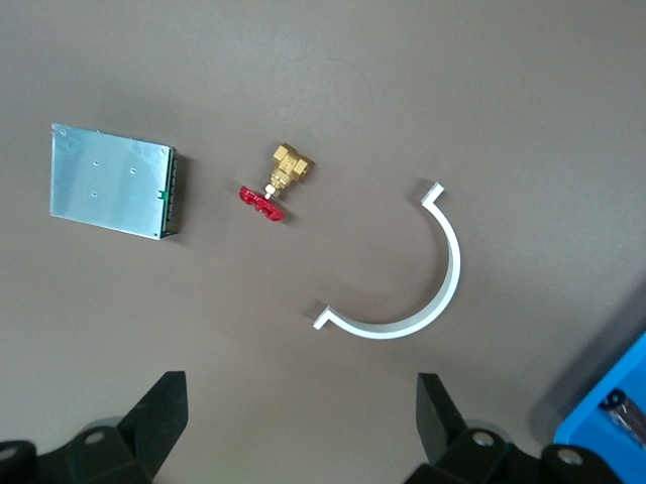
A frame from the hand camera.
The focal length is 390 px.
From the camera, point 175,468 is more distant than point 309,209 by 9.3 cm.
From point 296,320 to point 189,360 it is 14.8 cm.
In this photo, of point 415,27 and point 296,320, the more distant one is point 296,320.
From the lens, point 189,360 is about 48.0 cm away.
